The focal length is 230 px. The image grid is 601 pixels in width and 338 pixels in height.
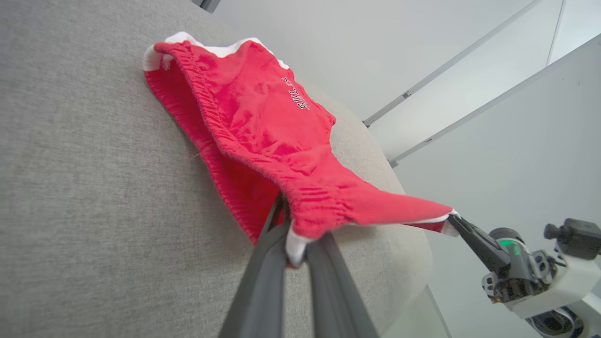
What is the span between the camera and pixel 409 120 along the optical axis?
1467mm

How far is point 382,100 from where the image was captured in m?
1.21

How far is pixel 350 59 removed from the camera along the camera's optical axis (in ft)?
2.98

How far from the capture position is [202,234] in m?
0.16

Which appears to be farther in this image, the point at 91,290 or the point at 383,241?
the point at 383,241

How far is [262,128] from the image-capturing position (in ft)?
0.65

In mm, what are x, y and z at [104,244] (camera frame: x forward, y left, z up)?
(115, 101, -34)

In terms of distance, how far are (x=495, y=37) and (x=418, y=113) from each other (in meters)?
0.50

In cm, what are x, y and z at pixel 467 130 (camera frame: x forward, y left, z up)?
(115.7, -85.4, 24.6)

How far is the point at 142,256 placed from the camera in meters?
0.13

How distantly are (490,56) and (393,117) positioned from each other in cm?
52.9

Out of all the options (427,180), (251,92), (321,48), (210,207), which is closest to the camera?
(210,207)

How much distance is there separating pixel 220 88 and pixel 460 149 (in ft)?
4.29

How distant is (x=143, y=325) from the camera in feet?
0.38

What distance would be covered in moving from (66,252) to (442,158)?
140.6 centimetres

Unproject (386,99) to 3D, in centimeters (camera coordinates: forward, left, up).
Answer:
(121.2, -45.2, 42.2)

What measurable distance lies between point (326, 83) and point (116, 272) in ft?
3.28

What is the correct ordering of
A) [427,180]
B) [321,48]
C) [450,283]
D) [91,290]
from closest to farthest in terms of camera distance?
[91,290]
[321,48]
[450,283]
[427,180]

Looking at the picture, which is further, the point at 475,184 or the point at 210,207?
the point at 475,184

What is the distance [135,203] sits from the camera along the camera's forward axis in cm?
13.4

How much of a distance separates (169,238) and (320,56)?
0.88 meters

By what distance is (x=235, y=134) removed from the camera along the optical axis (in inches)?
6.94

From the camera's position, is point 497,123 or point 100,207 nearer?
point 100,207
